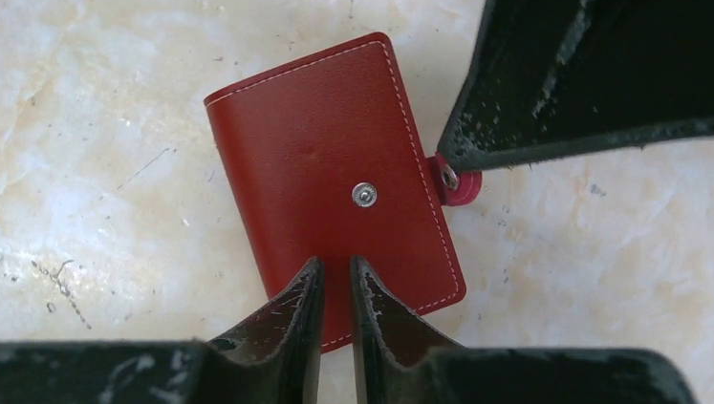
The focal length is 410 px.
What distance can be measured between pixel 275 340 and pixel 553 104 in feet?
0.26

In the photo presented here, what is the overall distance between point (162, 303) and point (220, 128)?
7.4cm

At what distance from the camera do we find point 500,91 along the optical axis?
10.8cm

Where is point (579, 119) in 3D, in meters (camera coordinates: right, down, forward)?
(0.049, -0.018, 0.091)

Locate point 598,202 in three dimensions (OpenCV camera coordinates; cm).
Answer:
(12.5, 0.1, 21.5)

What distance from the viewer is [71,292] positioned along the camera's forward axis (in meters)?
0.15

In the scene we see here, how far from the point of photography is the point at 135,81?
15.6 cm

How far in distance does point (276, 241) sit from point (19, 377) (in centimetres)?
11.9

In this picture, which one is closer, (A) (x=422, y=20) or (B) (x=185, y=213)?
(B) (x=185, y=213)

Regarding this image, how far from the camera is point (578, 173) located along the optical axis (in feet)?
0.69

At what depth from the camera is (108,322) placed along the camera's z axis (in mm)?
157

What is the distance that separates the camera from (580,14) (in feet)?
0.27

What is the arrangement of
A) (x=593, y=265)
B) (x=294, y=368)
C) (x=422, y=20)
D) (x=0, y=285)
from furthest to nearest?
1. (x=593, y=265)
2. (x=422, y=20)
3. (x=0, y=285)
4. (x=294, y=368)

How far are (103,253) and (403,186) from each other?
0.12 m

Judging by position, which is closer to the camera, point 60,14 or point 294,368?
point 294,368

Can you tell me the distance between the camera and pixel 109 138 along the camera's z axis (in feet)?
0.51

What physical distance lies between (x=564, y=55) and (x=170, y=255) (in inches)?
5.84

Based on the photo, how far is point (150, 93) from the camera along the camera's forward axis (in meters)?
0.16

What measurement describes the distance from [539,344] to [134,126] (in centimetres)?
21.2

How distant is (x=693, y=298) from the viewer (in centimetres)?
23.6

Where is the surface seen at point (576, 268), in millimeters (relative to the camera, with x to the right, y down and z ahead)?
(113, 35, 213)

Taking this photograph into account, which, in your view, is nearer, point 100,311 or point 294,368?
point 294,368

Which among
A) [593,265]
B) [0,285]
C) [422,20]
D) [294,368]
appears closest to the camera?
[294,368]
